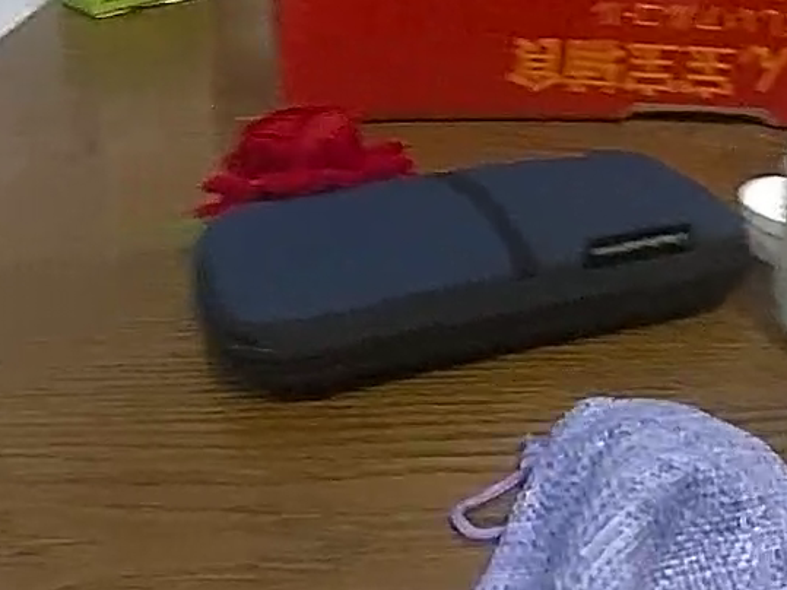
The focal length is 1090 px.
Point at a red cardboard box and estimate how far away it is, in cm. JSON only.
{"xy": [665, 24], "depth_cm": 38.1}
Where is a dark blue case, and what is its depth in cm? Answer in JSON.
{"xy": [466, 269], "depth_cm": 25.0}
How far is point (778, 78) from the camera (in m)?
0.40
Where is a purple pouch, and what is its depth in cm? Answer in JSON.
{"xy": [657, 561], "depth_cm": 17.4}
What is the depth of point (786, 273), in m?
0.27
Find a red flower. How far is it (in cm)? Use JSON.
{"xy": [301, 155], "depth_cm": 28.5}
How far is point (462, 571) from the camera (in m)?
0.21
